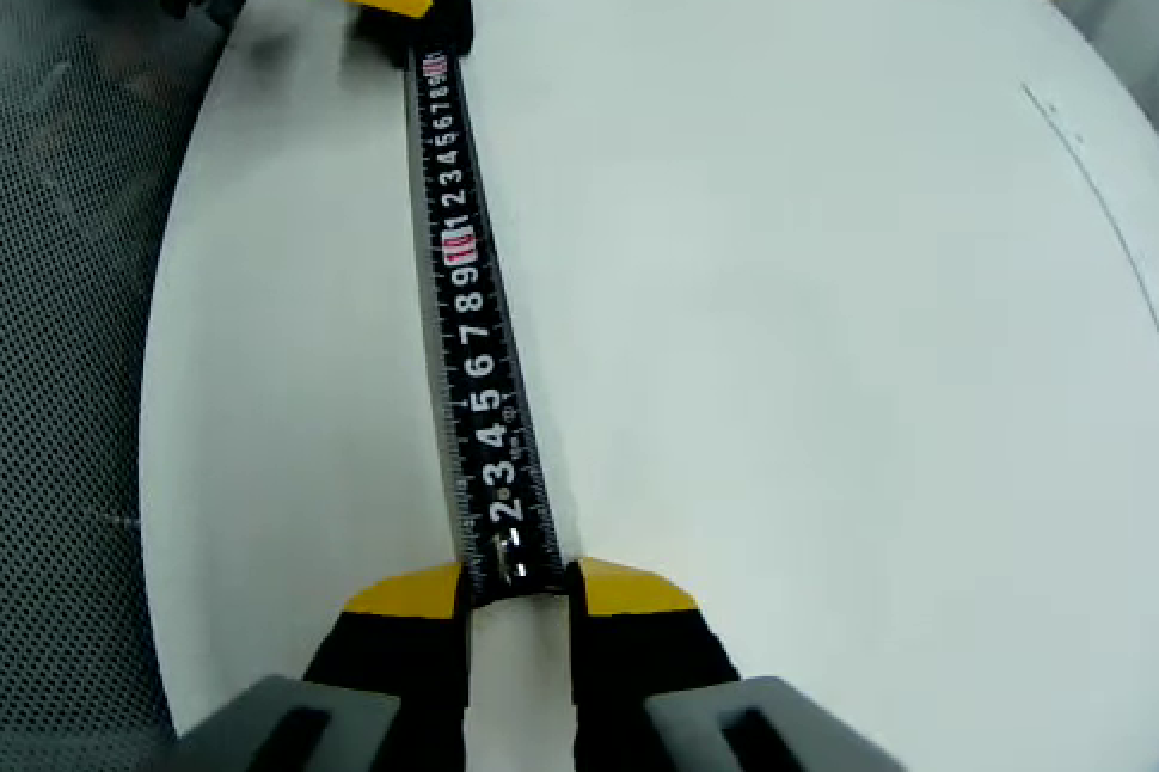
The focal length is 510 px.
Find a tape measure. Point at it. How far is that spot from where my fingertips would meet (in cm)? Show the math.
Where the fingertips would meet: pixel (538, 557), depth ≈ 12.5 cm
Tape measure: pixel (503, 522), depth ≈ 11.5 cm
Ahead = object depth - fingertip depth = 11.5 - 12.5 = -1.0 cm
Right of the fingertips ≈ -0.9 cm
Down from the fingertips ≈ -1.5 cm
Distance = √(ahead² + right² + down²) = √((-1.0)² + (-0.9)² + (-1.5)²) = 2.0 cm
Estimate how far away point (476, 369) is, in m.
0.135
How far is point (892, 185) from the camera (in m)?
0.172
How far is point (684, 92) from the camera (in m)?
0.197
